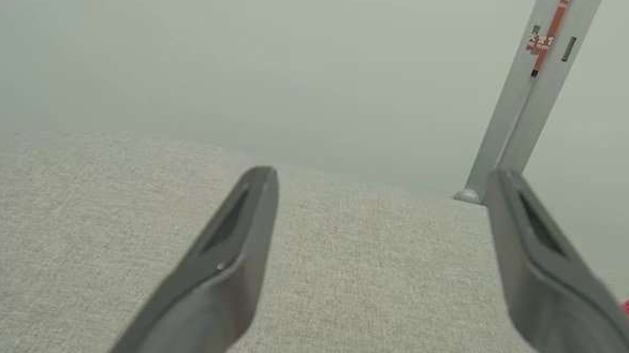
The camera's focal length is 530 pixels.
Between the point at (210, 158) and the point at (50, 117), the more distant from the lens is the point at (50, 117).
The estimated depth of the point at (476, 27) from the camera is 68.3 centimetres.
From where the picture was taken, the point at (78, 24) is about 74.8 centimetres away.
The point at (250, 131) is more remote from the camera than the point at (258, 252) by 70.2 centimetres.
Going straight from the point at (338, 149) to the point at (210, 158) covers 35.6 centimetres.
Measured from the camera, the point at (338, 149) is 79.1 centimetres away.
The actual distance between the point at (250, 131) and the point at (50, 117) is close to 30.2 centimetres.
